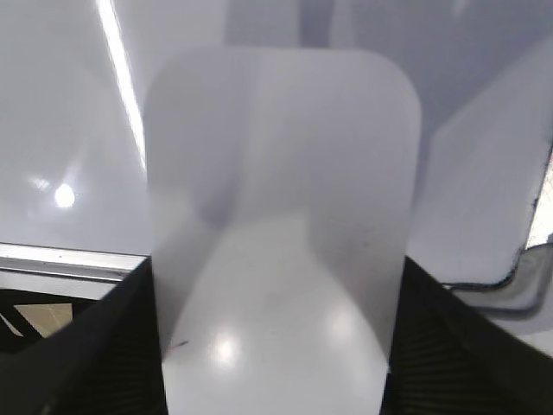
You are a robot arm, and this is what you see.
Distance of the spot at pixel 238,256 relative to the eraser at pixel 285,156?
26 mm
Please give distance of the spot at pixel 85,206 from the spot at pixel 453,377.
184 mm
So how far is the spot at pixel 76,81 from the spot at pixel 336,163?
130 mm
